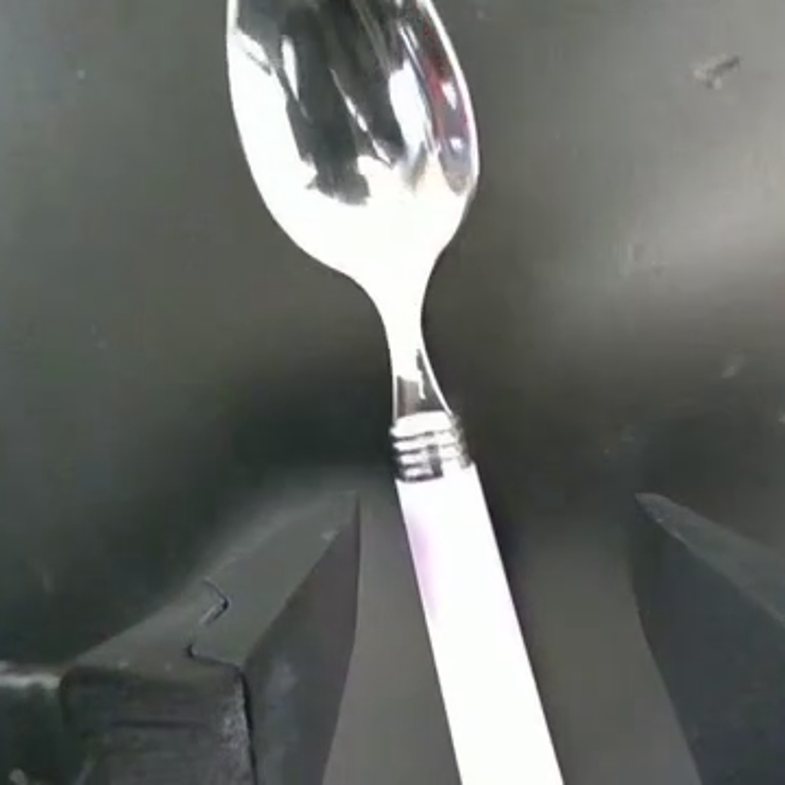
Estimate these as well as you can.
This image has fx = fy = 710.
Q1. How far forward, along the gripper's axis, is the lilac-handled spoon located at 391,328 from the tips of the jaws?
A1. 1.2 cm forward.

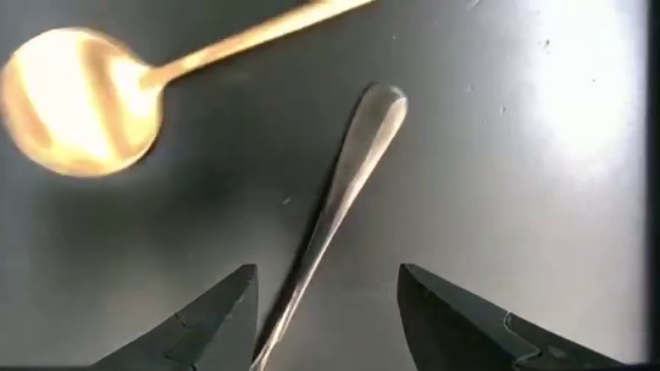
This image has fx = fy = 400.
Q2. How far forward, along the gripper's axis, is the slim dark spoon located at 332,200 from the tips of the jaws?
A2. 5.0 cm forward.

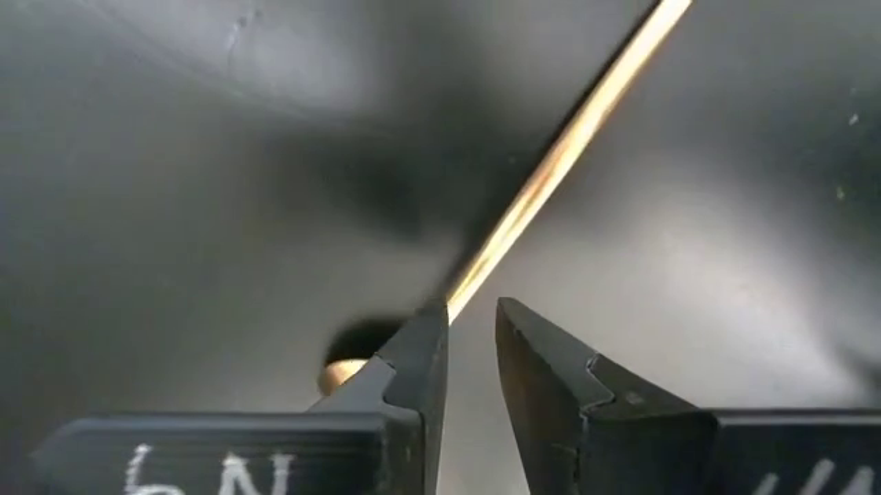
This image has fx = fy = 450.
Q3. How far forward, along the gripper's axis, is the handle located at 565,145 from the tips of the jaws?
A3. 2.5 cm forward.

